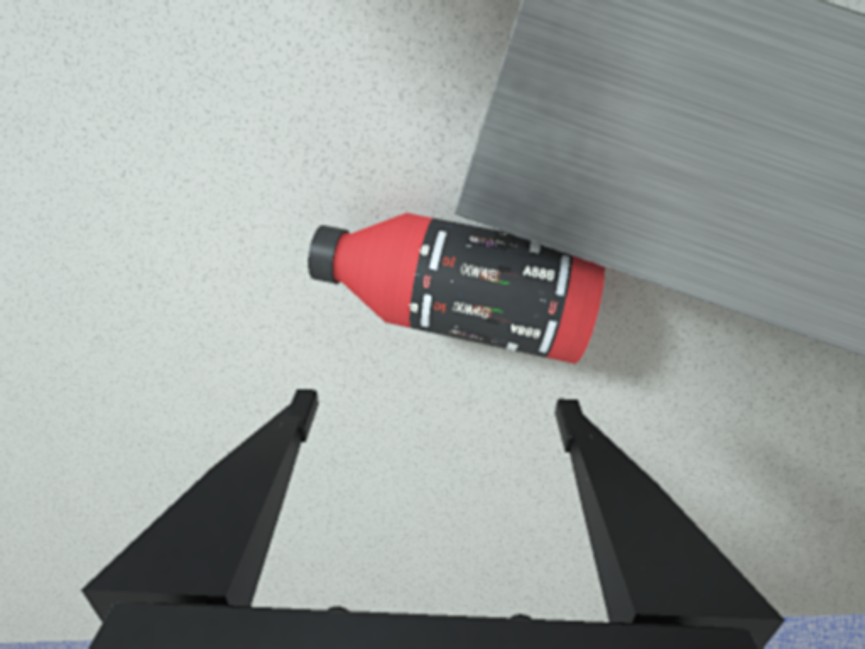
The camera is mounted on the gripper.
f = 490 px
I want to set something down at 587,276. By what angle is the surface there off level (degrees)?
53 deg.

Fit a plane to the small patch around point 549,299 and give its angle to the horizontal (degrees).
24 deg.

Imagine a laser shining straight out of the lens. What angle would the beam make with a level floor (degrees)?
60 deg.

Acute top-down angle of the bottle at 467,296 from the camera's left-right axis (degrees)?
8 deg.

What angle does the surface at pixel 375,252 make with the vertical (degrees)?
44 deg.

